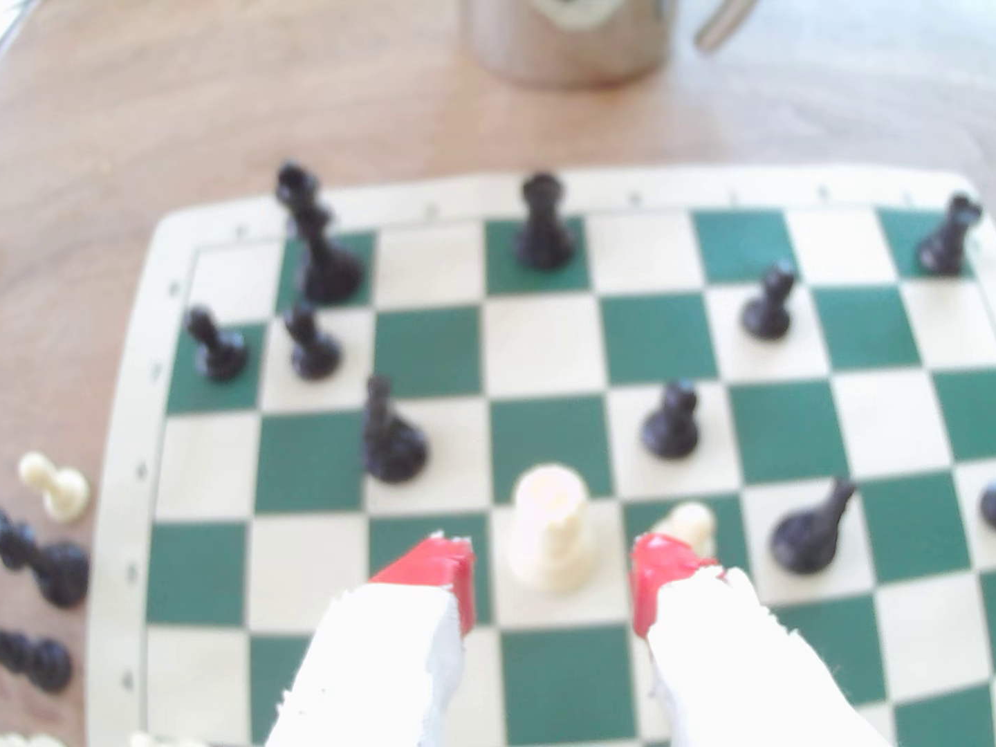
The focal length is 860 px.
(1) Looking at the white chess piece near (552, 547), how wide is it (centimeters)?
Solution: 2.2
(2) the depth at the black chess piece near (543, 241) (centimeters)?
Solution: 28.5
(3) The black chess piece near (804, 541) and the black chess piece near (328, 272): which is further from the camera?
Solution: black chess piece near (328, 272)
